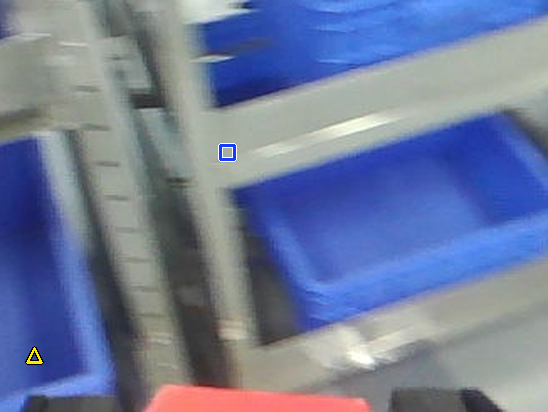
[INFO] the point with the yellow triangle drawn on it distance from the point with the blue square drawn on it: 0.49 meters.
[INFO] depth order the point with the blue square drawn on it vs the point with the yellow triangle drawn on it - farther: The point with the yellow triangle drawn on it.
